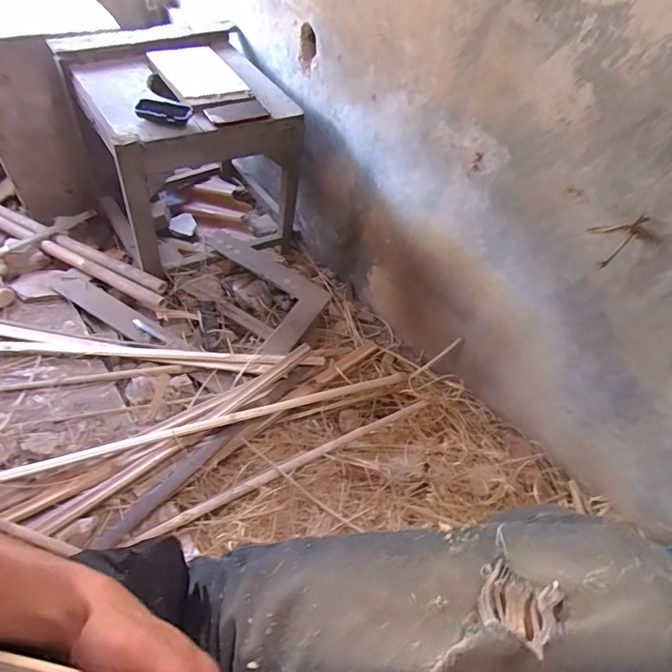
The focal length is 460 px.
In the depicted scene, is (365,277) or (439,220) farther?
(365,277)

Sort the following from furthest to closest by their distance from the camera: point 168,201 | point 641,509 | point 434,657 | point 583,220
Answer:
point 168,201 > point 641,509 > point 583,220 > point 434,657

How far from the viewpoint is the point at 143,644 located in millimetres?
266

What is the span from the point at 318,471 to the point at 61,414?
54.7 centimetres

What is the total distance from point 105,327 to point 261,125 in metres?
0.61

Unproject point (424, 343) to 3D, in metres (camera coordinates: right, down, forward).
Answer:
(0.222, 0.018, 1.145)

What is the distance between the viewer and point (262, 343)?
3.653 ft

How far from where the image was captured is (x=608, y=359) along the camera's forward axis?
0.76 m

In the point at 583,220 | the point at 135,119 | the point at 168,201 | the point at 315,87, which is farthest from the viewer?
the point at 168,201

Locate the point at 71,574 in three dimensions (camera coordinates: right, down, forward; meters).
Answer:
(-0.190, 0.171, 0.328)

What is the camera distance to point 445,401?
1050 mm

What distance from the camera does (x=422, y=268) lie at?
3.352 feet

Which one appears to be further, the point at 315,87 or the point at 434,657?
the point at 315,87

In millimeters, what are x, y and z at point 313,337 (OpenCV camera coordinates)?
(-57, 3, 1162)

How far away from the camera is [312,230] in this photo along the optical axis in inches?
53.49

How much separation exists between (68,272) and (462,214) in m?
0.98

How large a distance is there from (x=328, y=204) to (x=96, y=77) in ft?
2.00

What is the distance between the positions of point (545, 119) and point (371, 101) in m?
0.40

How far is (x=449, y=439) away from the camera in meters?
0.98

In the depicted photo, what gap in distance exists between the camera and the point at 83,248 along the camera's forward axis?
46.36 inches

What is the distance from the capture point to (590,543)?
29.9 cm

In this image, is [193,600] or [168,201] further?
[168,201]

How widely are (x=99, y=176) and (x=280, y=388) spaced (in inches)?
31.00
